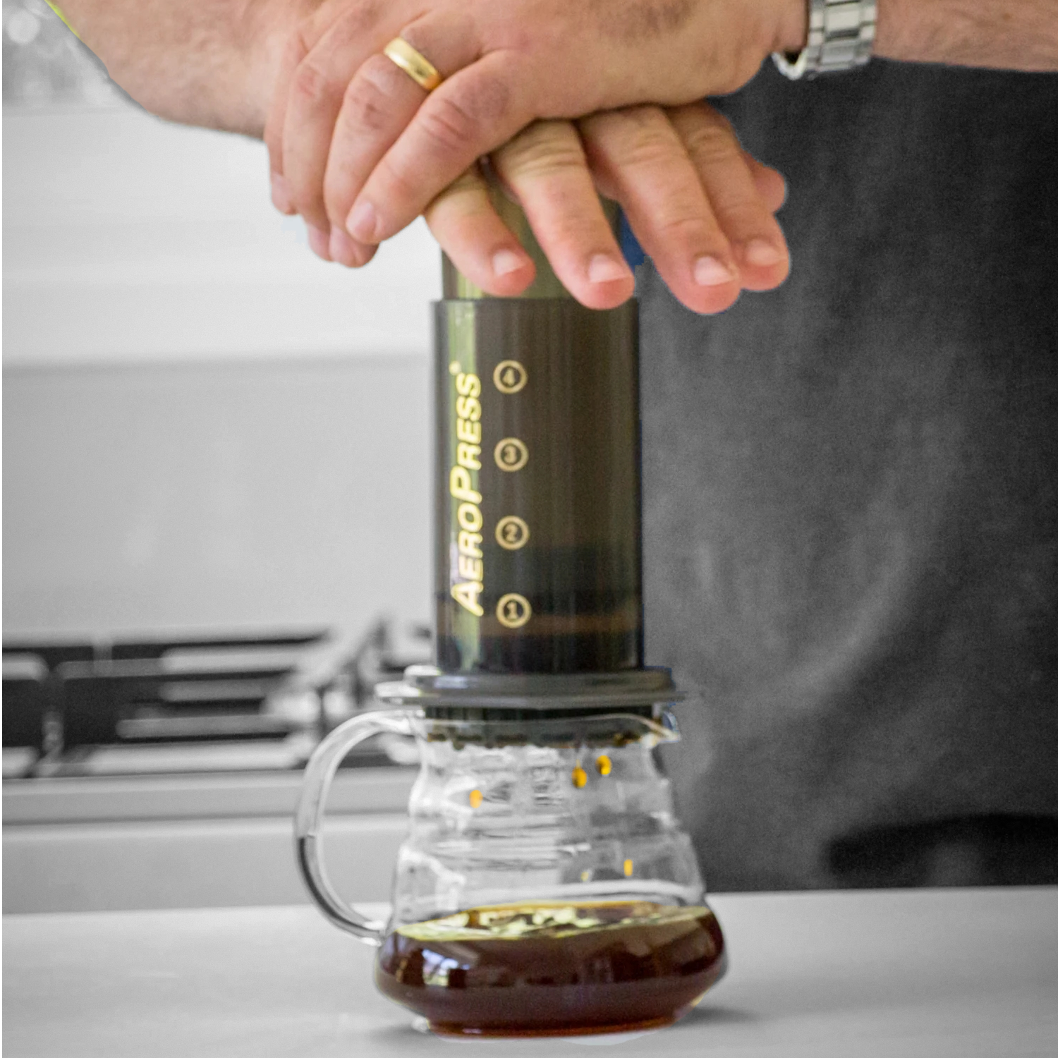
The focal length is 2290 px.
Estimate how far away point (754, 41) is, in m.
0.86
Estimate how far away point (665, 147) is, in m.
0.81
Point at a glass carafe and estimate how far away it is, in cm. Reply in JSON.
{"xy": [531, 873], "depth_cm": 74.4}
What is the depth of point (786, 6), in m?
0.87
